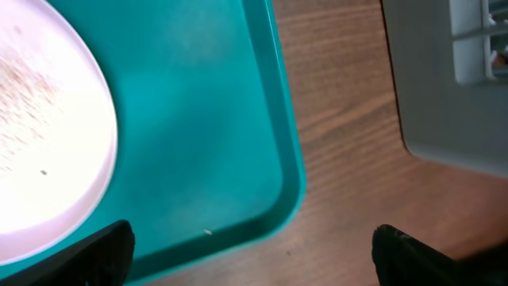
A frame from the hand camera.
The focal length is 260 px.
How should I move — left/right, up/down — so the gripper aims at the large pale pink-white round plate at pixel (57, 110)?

Shift 5.0 inches left and 0.7 inches up.

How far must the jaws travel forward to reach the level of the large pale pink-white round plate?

Roughly 3.4 inches ahead of the tips.

